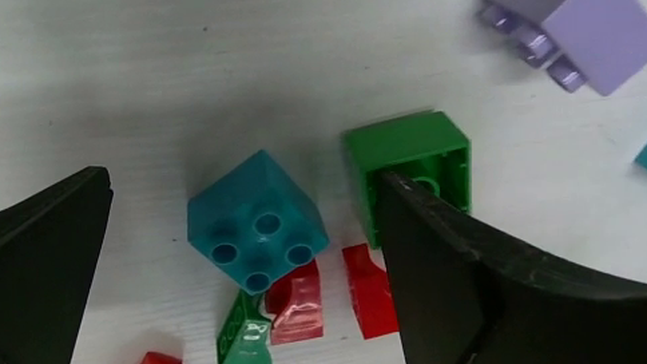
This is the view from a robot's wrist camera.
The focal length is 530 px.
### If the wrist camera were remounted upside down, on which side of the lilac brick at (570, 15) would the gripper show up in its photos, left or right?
right

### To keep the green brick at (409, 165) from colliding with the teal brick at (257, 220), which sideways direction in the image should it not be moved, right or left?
left

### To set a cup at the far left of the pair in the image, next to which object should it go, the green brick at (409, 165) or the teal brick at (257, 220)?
the teal brick

